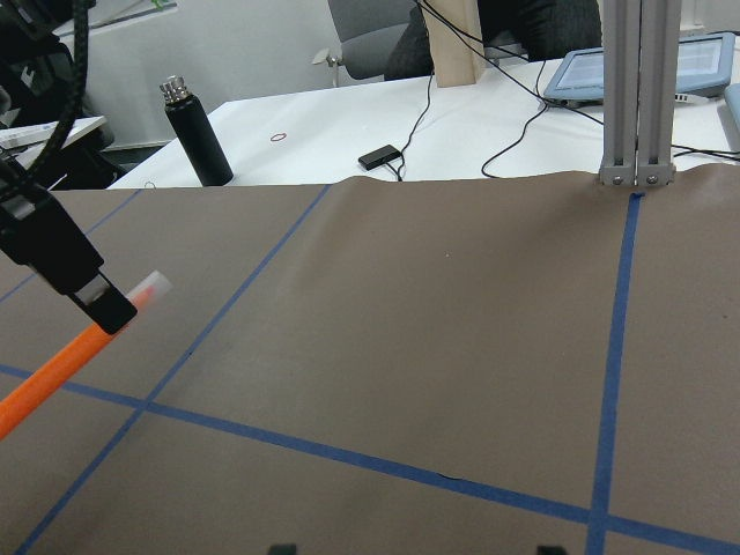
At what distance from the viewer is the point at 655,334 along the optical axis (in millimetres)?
415

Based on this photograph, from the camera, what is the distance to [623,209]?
1.778ft

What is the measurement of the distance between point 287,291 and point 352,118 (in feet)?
2.508

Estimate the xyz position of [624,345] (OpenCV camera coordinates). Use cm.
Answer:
(19.8, 5.4, 41.5)

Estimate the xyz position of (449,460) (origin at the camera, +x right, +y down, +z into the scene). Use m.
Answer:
(0.056, 0.132, 0.380)

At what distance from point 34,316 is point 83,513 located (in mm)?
377

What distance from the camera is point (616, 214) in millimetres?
540

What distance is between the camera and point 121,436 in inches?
19.20

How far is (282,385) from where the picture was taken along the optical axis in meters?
0.482

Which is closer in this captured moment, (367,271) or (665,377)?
(665,377)

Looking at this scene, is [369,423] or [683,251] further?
[683,251]

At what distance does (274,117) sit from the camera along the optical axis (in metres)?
1.412

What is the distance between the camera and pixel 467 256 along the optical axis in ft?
1.819

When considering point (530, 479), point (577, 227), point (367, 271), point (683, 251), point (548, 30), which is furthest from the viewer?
point (548, 30)

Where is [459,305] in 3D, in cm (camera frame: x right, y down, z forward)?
(8.4, 2.8, 50.1)

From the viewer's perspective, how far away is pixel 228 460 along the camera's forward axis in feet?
1.423

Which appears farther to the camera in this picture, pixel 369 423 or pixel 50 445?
pixel 50 445

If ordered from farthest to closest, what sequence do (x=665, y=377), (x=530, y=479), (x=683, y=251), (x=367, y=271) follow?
(x=367, y=271) → (x=683, y=251) → (x=665, y=377) → (x=530, y=479)

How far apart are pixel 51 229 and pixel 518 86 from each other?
1.070 meters

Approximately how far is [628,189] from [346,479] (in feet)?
1.364

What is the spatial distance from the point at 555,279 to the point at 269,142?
36.95 inches

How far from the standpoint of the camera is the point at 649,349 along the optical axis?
15.95 inches

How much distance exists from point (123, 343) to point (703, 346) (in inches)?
22.28
